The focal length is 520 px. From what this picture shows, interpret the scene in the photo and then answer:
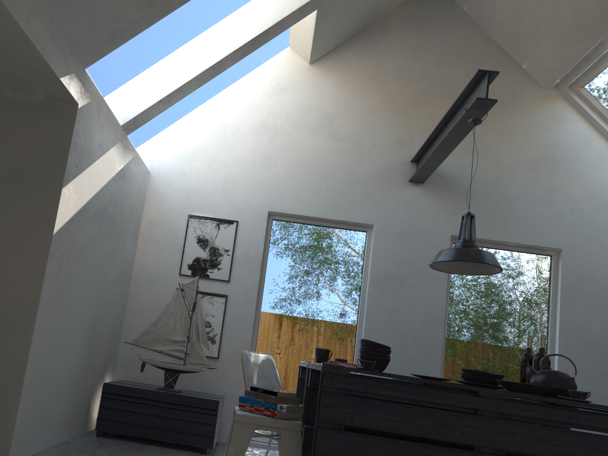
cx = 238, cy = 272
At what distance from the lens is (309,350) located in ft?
15.5

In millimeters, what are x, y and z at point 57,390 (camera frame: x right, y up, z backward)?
(-1203, -773, -3400)

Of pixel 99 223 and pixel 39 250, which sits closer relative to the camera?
pixel 39 250

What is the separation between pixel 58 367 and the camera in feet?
11.1

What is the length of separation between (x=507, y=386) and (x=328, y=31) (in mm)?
3563

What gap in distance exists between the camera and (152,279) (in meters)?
4.79

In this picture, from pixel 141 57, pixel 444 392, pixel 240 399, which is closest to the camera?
pixel 444 392

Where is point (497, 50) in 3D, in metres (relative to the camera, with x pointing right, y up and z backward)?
(2.51, 2.14, -5.00)

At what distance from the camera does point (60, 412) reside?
350 cm

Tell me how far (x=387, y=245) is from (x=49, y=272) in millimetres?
3001

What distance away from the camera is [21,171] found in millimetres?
3111

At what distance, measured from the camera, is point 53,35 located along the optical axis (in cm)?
274

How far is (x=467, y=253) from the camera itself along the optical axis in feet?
10.2

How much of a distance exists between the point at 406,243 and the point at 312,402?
2.27m

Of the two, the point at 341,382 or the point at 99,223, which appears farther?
the point at 99,223

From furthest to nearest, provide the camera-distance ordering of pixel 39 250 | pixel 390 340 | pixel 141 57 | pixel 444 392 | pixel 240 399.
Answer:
pixel 141 57, pixel 390 340, pixel 39 250, pixel 240 399, pixel 444 392

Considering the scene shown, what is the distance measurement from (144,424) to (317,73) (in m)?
3.61

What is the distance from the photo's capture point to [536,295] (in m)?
4.68

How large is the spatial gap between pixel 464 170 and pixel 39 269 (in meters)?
3.84

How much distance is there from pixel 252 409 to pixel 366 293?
2.38m

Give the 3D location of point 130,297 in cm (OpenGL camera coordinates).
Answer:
(-101, -23, -478)

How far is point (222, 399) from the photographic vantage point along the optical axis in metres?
4.30
